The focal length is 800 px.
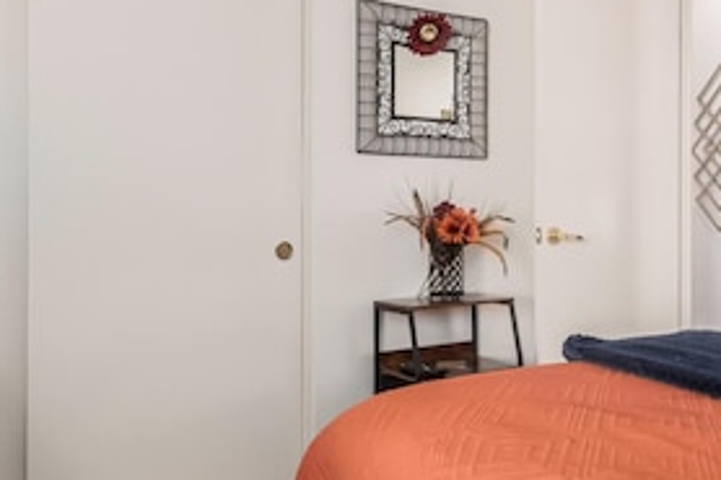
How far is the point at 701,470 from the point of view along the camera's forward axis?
3.10 feet

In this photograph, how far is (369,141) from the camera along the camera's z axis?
2887 mm

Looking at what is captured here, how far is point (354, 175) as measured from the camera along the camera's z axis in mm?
2873

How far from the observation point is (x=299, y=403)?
2815mm

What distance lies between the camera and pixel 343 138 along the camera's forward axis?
2.85 meters

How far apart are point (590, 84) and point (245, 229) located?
1.55 meters

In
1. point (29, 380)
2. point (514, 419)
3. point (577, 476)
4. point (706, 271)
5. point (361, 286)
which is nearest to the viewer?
point (577, 476)

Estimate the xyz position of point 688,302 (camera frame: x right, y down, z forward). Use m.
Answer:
(1.54, 0.29, 3.54)

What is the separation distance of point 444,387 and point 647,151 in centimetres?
234

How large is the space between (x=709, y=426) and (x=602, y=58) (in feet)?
7.96

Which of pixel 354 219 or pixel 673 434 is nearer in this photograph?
pixel 673 434

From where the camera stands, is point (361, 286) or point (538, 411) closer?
point (538, 411)

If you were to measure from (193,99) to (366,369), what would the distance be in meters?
1.09

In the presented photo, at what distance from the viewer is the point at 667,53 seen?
11.2 ft

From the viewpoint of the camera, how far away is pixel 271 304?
2.76m

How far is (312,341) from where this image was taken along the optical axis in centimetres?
281

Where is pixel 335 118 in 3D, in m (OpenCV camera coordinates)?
(-0.07, -0.43, 2.84)

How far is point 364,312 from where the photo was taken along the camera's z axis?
2905 mm

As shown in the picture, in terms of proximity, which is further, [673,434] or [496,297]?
[496,297]

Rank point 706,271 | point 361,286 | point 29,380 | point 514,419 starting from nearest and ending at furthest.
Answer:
point 514,419 < point 29,380 < point 361,286 < point 706,271

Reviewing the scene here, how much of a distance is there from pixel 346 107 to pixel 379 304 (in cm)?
70

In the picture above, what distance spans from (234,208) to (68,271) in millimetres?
515

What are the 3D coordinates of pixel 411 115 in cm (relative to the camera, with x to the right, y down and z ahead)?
(20, -46, 296)
